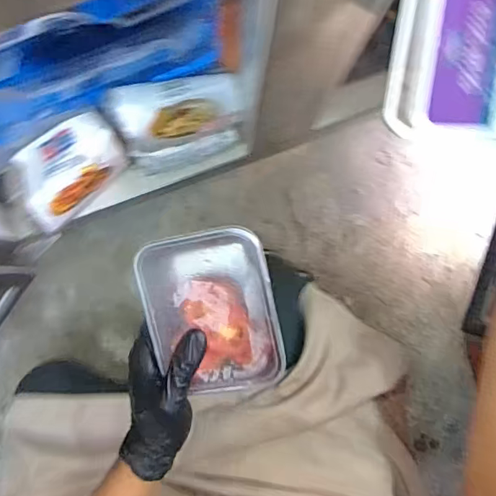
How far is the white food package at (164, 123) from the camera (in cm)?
66.4
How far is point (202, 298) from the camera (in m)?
0.40
